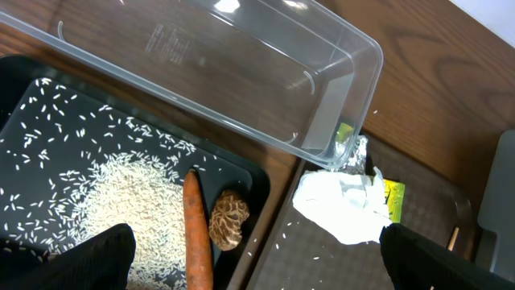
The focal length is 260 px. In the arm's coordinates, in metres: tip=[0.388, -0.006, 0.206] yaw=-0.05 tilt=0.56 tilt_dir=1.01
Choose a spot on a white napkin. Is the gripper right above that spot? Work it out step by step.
White napkin: pixel (339, 198)
Spot straight below the gripper: (204, 180)
Error right in the picture ≈ 0.154 m
Error up in the picture ≈ -0.022 m
Picture right, in the arm's axes = (cos(yaw), sin(yaw)) = (cos(-0.05), sin(-0.05)) = (0.999, -0.050)
Picture up, in the arm's axes = (-sin(yaw), cos(yaw)) = (0.050, 0.999)
Move = error right × picture right + error up × picture up = 0.154 × (0.999, -0.050) + (-0.022) × (0.050, 0.999) = (0.153, -0.030) m
Goal = tip + move = (0.388, -0.006) + (0.153, -0.030) = (0.541, -0.036) m
Length of the move = √(0.153² + (-0.030)²) = 0.156 m
Lined up (within 0.02 m)? 0.156 ≥ 0.02, so no
